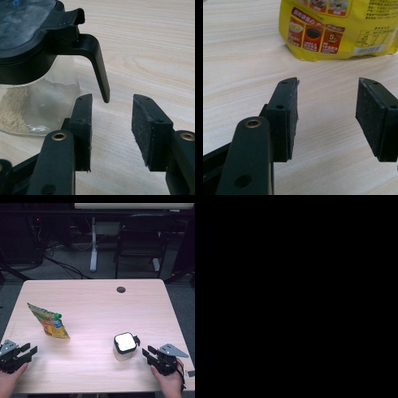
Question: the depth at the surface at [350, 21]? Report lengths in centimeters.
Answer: about 15.6cm

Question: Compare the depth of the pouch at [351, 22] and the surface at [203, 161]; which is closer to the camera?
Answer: the surface at [203, 161]

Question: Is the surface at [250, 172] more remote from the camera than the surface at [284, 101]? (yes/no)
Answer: no

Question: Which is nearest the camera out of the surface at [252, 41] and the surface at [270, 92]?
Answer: the surface at [270, 92]

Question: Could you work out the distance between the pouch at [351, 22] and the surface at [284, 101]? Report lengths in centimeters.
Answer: about 10.8cm

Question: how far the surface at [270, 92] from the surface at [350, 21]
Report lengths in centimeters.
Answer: about 9.2cm

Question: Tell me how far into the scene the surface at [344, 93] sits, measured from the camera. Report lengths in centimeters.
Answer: about 17.9cm

